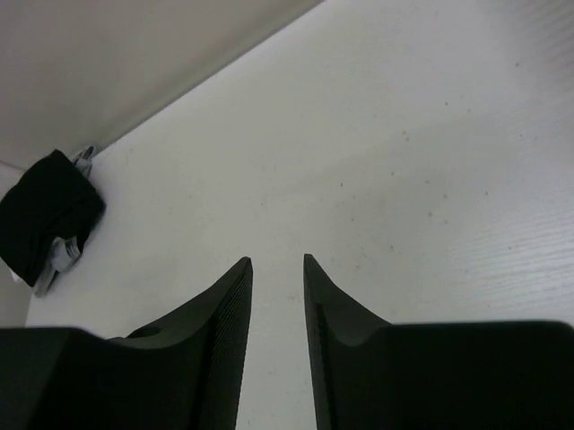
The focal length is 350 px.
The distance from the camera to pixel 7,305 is 70 centimeters.
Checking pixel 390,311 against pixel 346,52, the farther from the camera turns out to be pixel 346,52.
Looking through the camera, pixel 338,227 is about 35 centimeters away.
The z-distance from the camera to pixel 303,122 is 41 centimeters.
